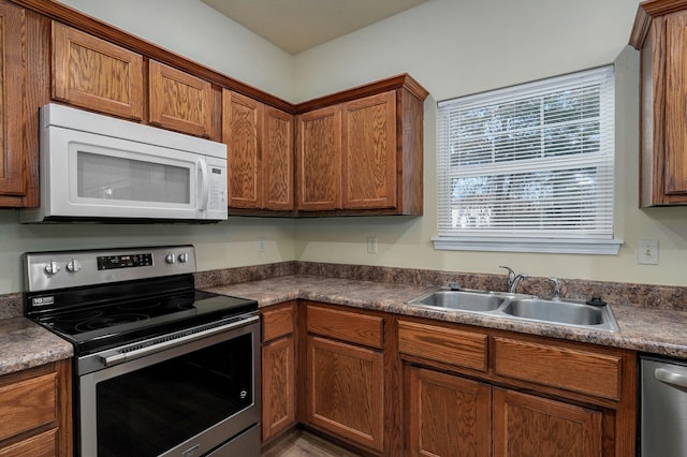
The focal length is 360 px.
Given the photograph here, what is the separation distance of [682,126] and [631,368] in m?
1.00

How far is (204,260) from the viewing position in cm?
238

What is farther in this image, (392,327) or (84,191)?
(392,327)

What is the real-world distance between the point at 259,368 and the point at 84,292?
3.09 ft

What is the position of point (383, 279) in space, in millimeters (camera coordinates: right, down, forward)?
(293, 371, 2600)

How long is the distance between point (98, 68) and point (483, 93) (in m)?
2.10

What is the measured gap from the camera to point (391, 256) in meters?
2.60

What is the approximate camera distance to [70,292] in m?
1.70

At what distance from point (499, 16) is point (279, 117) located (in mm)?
1541

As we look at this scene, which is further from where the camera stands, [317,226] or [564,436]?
[317,226]

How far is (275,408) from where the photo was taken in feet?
6.86

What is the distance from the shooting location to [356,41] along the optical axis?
2.78 metres

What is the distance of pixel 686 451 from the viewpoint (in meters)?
1.22

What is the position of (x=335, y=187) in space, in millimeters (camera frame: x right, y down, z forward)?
(-56, -286, 2467)

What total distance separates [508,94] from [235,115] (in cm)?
168

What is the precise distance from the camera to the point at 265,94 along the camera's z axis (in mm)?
2424

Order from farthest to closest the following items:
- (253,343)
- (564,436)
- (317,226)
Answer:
1. (317,226)
2. (253,343)
3. (564,436)

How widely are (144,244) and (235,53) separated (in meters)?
1.54

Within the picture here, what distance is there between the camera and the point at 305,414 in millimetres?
2230

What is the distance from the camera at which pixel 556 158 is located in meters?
2.03

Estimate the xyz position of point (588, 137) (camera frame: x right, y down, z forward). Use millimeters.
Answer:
(1339, -495, 1948)

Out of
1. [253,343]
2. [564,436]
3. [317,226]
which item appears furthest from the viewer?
[317,226]

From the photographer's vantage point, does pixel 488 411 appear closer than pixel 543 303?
Yes
